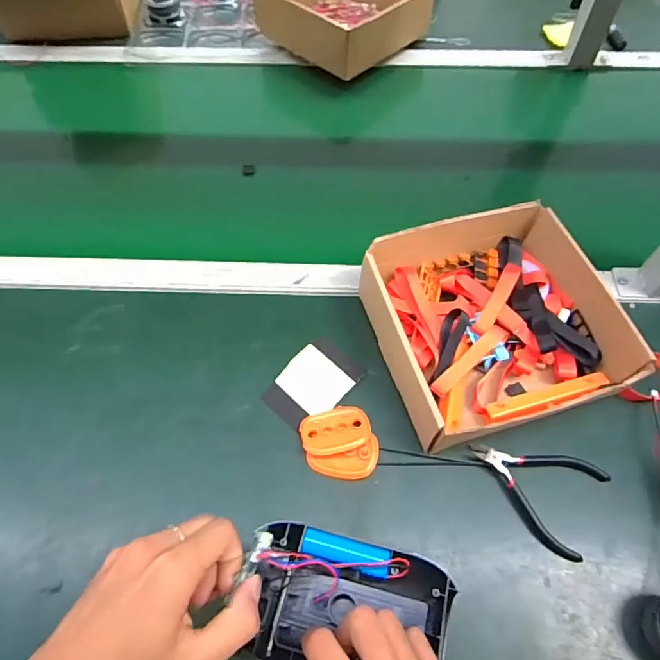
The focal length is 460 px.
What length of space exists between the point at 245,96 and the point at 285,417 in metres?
0.67

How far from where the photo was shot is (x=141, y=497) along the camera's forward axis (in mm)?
408

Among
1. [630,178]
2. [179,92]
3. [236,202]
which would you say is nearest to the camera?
[630,178]

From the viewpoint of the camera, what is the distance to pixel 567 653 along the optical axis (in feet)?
1.09

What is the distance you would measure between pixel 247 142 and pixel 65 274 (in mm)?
506

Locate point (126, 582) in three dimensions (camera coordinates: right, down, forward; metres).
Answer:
(-0.112, 0.140, 0.251)

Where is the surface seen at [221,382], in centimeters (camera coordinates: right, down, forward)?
(-10.7, 5.3, 45.8)

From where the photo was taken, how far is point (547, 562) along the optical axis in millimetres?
370

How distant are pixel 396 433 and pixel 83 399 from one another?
30.3cm

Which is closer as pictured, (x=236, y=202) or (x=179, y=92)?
(x=179, y=92)

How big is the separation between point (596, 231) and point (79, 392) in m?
0.67

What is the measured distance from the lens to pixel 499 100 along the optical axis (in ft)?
2.60

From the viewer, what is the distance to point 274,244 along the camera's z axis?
0.99 meters

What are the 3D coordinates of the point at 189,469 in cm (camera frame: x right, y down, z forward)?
(-12.9, 12.8, 42.1)

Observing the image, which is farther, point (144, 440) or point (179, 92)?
point (179, 92)

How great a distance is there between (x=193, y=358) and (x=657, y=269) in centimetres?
49.5

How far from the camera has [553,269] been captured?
0.48 m

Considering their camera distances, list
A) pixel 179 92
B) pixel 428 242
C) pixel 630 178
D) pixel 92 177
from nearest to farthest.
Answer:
pixel 428 242 → pixel 630 178 → pixel 179 92 → pixel 92 177

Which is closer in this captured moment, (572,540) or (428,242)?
(572,540)

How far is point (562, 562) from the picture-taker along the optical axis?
37.0 centimetres

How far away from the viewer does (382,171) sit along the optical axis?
0.87 m

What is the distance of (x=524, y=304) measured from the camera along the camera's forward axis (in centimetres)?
46.7

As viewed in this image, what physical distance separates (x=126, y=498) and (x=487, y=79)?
80.5cm
